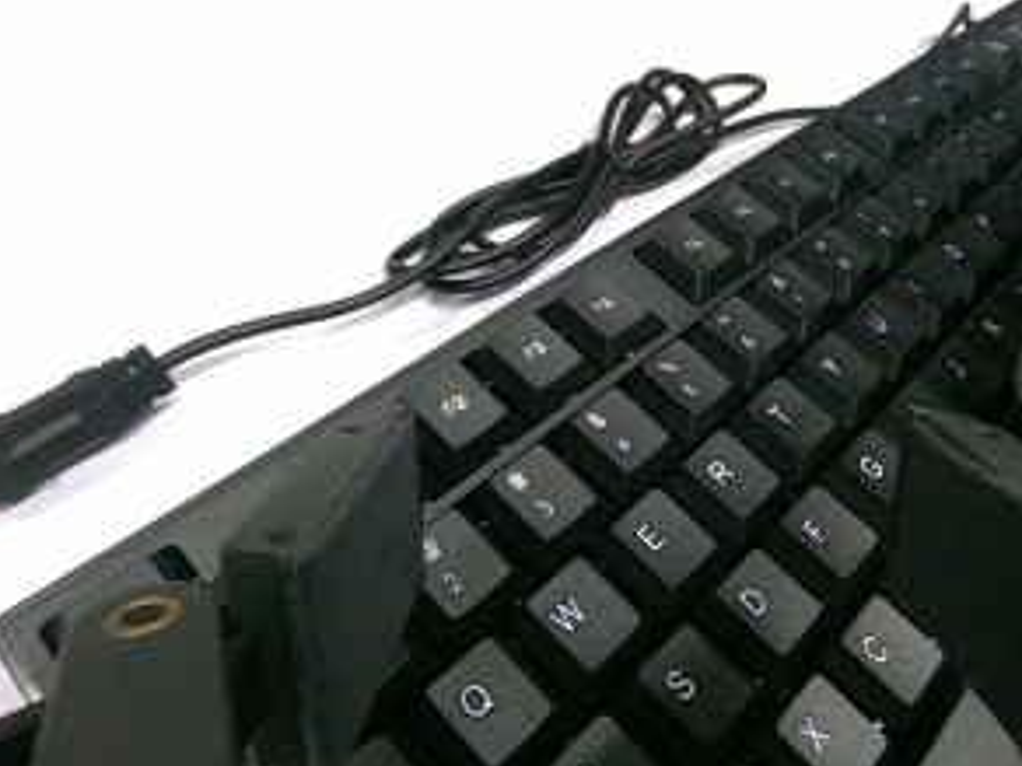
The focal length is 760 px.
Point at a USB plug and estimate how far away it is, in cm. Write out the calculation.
Position in the image: (22, 445)
Edge pixels: (11, 414), (44, 479)
Size in pixels = sqrt((44 - 11)**2 + (479 - 414)**2) = 73 px
True size ~ 1.2 cm
Distance from the camera = focal length * true size / size in pixels = 760 * 1.2 / 73 = 12.5 cm
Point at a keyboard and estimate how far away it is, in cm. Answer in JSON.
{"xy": [670, 669], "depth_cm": 11.4}
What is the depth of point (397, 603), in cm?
8.5
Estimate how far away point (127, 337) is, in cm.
15.5
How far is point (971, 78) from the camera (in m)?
0.234
